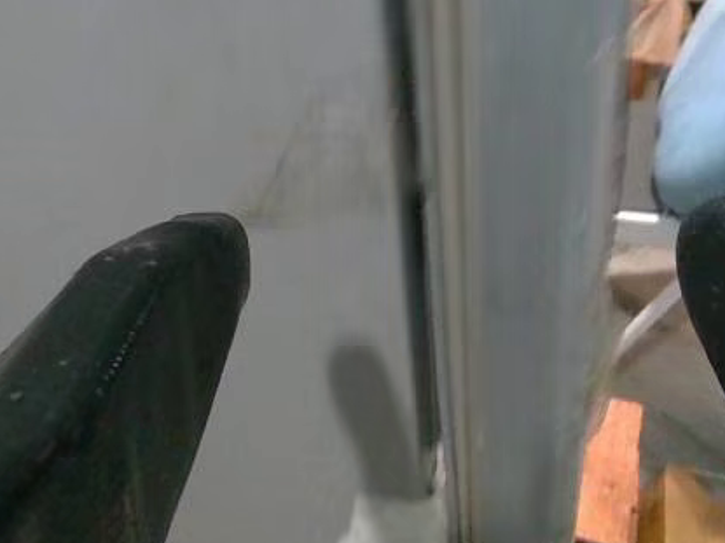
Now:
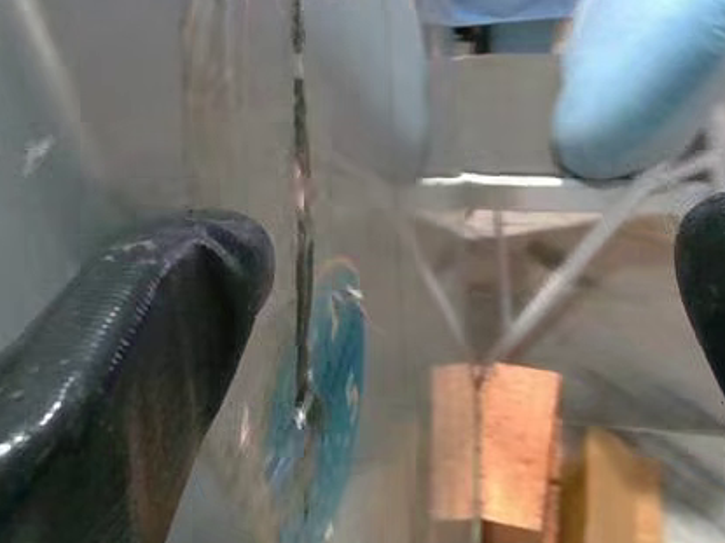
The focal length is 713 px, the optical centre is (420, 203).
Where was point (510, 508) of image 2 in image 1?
[595, 527]
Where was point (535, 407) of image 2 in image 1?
[618, 435]
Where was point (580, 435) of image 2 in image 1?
[653, 474]
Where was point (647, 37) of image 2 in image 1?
out of view
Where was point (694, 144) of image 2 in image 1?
out of view
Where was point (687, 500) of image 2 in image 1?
out of view
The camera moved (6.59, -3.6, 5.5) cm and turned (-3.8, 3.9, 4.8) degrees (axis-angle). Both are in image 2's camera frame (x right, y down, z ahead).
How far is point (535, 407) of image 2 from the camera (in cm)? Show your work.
In image 1: (618, 435)
Lens distortion: small
With the camera's turn undone = (618, 435) rotated by (3.8, -3.9, -4.8) degrees = (580, 366)
Shift in x = 580 - 535 = 45 px
Pixels from centre = 580 - 420 = 160 px
Depth = (focal length * move right - pixels from centre * move ahead) / shift = (713 * 6.59 - 160 * 5.5) / 45 = (4698.67 - 880) / 45 = 3818.67 / 45 = 84.9 cm
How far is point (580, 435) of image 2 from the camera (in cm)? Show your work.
In image 1: (653, 474)
Lens distortion: small
With the camera's turn undone = (653, 474) rotated by (3.8, -3.9, -4.8) degrees = (615, 399)
Shift in y = 399 - 435 = -36 px
Pixels from centre = 399 - 203 = 196 px
Depth = (focal length * move down - pixels from centre * move ahead) / shift = (713 * (-3.6) - 196 * 5.5) / (-36) = (-2566.8 - 1078) / (-36) = -3644.8 / (-36) = 101.2 cm
